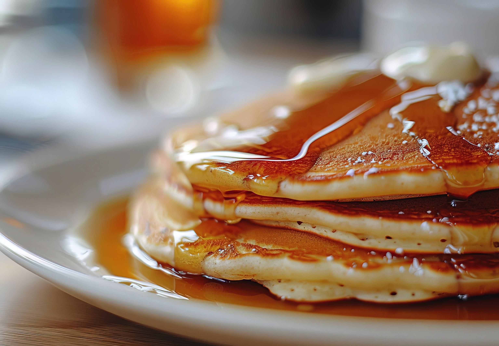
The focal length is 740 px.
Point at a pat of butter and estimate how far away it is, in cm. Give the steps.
Location: (432, 64)
Endpoints: (380, 63), (477, 64)
Size in pixels = √((477 - 380)² + (64 - 63)²) = 97 px
True size ≈ 2.8 cm
Distance = focal length · true size / size in pixels = 740 · 2.8 / 97 = 21.4 cm
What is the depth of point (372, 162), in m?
0.178
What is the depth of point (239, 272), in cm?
18.2
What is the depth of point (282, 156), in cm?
18.8
